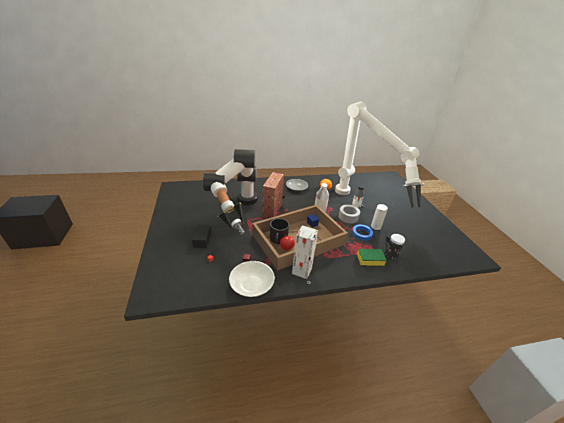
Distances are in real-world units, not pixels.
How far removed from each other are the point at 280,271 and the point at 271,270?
66 millimetres

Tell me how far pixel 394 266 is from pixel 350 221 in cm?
33.6

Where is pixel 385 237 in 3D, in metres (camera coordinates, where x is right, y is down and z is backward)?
(0.532, 0.133, -1.442)

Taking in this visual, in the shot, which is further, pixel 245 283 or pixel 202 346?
pixel 202 346

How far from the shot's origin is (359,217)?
156.9cm

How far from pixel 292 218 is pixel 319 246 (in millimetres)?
247

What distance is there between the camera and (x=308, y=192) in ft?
5.757

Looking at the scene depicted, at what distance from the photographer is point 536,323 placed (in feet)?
6.825

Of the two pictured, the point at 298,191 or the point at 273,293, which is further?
the point at 298,191

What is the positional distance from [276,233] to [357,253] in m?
0.395

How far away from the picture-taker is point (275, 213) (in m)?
1.514

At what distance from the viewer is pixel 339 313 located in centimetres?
205.5

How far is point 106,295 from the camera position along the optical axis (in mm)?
2061

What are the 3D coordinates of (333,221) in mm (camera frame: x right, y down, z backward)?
(259, 51, -1399)

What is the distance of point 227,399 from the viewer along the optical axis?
5.141ft

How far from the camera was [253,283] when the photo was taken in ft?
3.772

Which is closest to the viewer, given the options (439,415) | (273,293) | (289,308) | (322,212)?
(273,293)
